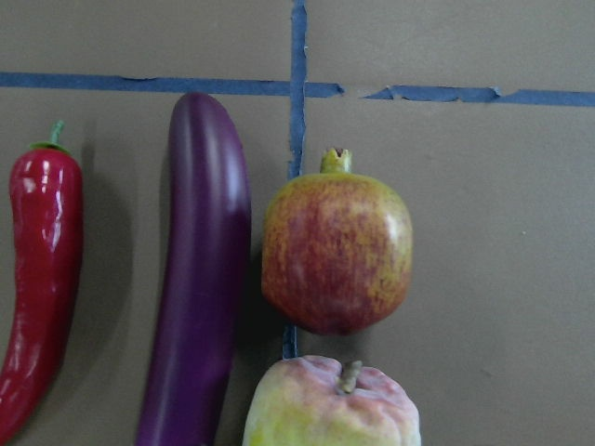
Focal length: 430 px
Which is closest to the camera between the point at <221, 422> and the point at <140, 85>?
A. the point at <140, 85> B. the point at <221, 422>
B
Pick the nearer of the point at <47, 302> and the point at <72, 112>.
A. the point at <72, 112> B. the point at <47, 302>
B
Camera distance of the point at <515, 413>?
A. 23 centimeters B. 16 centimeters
A
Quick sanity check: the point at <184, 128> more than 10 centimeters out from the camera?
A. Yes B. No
A
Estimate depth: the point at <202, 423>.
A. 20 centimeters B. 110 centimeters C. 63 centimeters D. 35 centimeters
A
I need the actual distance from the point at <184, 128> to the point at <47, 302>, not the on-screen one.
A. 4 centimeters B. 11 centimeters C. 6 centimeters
B
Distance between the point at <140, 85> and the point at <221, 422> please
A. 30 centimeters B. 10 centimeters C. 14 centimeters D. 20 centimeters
D
